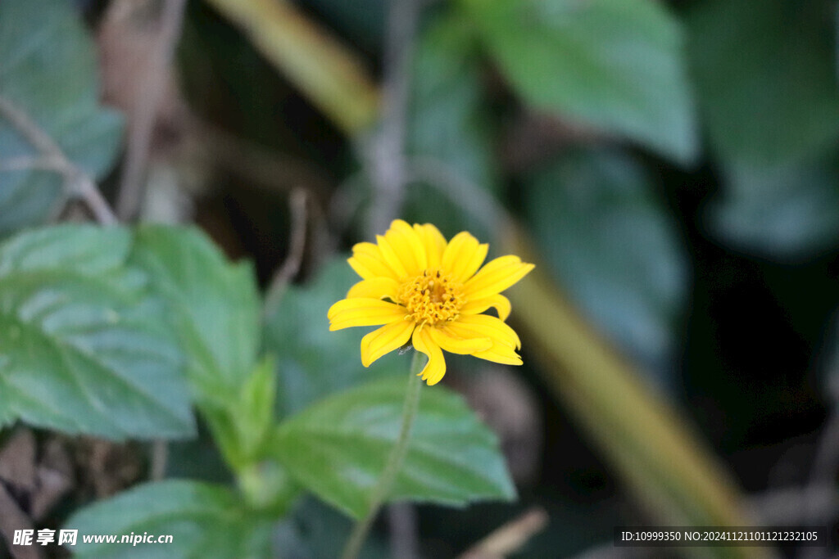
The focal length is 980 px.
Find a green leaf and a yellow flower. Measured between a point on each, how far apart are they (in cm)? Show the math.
Green leaf: pixel (371, 435), depth ≈ 13.7 cm
Yellow flower: pixel (430, 297), depth ≈ 12.1 cm
Offset in the image plane ≈ 2.1 cm
Depth offset = 13.7 - 12.1 = 1.6 cm
Straight-line distance = sqrt(offset in the image plane^2 + depth offset^2) = sqrt(2.1^2 + 1.6^2) = 2.6 cm
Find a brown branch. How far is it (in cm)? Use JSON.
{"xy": [293, 250], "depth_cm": 16.0}
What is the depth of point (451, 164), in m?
0.22
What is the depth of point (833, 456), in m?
0.21
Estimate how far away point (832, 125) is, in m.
0.21
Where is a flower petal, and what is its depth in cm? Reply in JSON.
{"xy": [363, 313], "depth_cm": 11.6}
